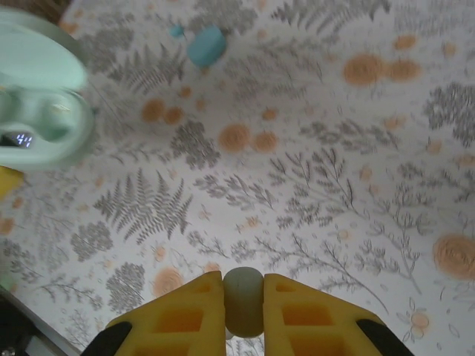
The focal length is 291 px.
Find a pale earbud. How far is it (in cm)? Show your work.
Location: (244, 289)
Edges: (243, 267), (243, 337)
Size in pixels = 337 − 267 = 70 px
True size ≈ 2.0 cm
Depth = focal length × true size / size in pixels = 291 × 2.0 / 70 = 8.3 cm
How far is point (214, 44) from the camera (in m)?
0.401
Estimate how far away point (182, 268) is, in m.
0.335
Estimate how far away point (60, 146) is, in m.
0.127
